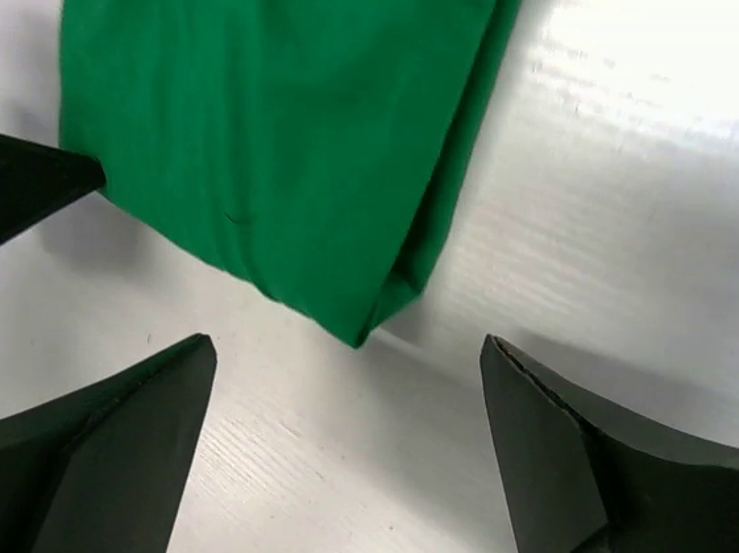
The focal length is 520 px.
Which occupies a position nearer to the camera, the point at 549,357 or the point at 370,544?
the point at 549,357

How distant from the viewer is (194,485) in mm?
284

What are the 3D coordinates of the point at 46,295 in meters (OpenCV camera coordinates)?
(-0.211, 0.013, 0.335)

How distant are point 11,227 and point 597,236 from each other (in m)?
0.215

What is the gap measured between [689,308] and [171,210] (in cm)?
18.0

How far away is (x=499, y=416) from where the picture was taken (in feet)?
0.422

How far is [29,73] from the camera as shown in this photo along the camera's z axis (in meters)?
0.293

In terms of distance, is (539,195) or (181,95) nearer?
(539,195)

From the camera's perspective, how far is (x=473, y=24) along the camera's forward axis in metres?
0.139

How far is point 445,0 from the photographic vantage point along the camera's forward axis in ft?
0.458

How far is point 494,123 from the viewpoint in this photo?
156mm

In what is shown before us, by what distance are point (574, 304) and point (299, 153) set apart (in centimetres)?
9.6

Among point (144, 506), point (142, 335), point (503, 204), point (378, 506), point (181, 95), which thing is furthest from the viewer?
point (142, 335)

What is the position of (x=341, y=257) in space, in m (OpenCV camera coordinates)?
(-0.009, -0.006, 0.161)

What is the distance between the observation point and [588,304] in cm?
15.1

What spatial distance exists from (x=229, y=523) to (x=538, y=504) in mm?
223

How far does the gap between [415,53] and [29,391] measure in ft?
1.270

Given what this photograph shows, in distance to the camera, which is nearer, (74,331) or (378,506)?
(378,506)

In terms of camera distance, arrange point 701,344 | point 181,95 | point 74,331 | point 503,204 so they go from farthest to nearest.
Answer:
point 74,331, point 181,95, point 503,204, point 701,344

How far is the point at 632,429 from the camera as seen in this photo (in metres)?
0.081

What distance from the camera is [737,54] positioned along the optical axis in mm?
122

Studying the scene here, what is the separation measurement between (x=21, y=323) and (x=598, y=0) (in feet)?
1.309

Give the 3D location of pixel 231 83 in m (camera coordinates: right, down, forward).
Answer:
(-0.045, -0.063, 0.169)
